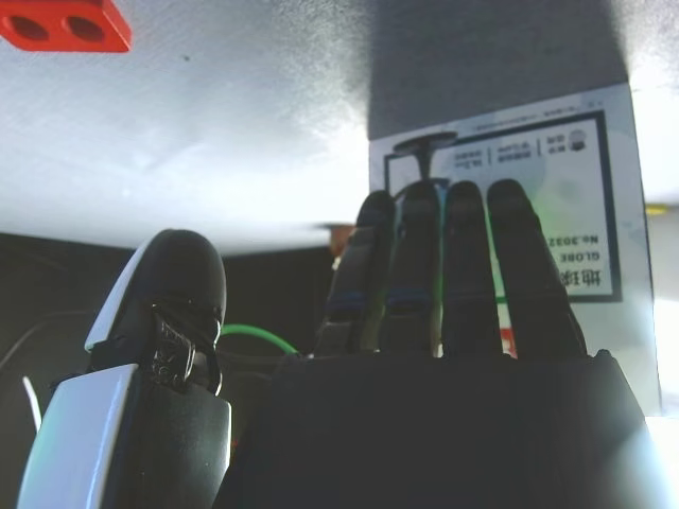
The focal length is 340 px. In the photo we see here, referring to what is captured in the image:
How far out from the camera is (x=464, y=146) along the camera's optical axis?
0.19 m

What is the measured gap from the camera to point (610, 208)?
0.16 m

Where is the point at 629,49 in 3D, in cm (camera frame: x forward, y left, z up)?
(13.9, -11.8, 9.1)

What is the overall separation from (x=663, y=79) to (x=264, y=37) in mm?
192

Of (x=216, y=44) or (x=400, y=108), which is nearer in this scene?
(x=216, y=44)

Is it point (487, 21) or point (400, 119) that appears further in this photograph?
point (400, 119)

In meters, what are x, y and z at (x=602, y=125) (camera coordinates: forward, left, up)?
(0.163, -0.122, 0.067)

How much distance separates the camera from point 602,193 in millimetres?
161

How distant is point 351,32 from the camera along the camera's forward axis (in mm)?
128

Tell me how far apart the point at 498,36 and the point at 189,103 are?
5.88 inches

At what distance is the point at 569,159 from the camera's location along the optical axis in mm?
168

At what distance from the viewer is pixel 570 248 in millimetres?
164

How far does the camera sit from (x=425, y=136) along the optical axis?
0.20 metres

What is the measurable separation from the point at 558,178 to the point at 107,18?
0.662 feet

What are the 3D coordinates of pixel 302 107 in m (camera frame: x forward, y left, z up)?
(0.179, 0.031, 0.081)

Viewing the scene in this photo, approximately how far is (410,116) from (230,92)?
9.6cm

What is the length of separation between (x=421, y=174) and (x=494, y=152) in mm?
42

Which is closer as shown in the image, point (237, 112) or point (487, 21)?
point (487, 21)

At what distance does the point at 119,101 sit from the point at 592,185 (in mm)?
242

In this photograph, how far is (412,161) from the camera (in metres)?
0.20

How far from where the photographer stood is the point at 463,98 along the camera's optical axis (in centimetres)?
17.4
